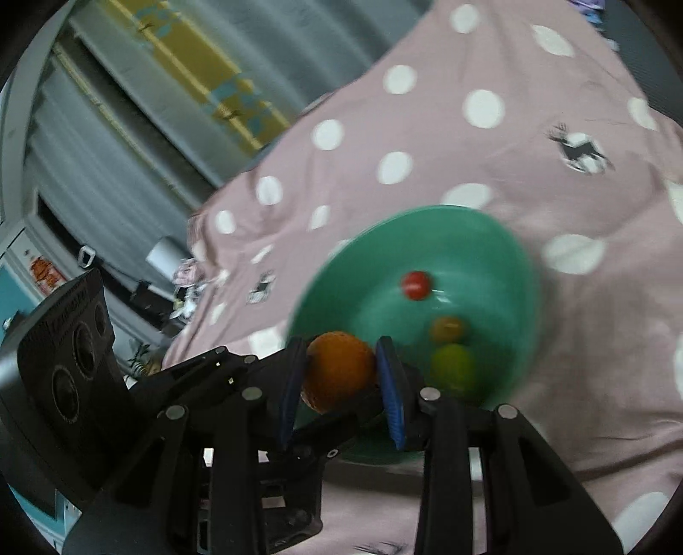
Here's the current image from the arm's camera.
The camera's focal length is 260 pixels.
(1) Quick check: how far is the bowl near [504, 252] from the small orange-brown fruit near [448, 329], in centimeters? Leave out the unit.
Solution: 7.5
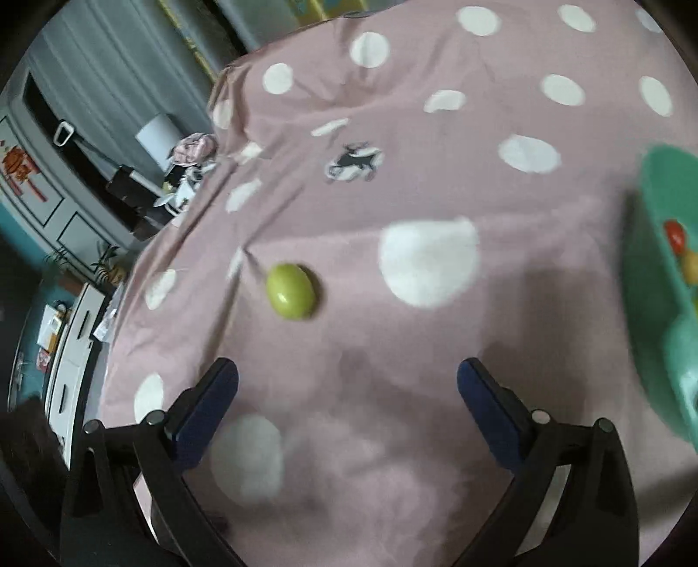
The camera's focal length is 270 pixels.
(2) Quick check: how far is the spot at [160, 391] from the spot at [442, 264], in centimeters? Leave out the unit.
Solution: 29.6
